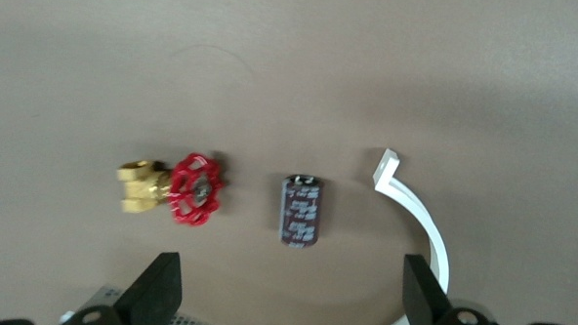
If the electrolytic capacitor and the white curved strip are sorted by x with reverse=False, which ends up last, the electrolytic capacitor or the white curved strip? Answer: the white curved strip
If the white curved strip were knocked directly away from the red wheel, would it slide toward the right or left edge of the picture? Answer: right
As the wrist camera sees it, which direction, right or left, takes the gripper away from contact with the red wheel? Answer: right
